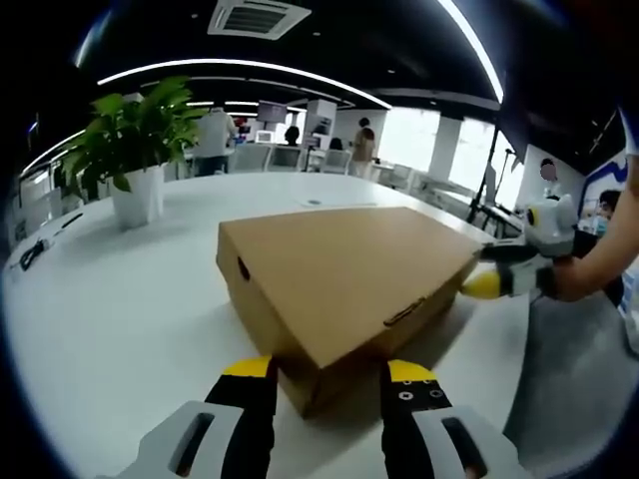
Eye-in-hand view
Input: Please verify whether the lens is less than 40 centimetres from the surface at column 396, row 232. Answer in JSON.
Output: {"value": true}
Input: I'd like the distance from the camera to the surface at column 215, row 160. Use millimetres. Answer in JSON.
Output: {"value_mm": 2073}
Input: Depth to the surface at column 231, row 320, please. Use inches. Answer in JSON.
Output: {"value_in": 7.6}
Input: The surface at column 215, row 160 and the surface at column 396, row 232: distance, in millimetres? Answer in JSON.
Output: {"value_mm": 2662}
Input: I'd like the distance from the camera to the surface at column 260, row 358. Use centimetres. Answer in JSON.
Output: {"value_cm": 9.9}
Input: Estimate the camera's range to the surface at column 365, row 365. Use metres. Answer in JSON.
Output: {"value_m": 0.102}
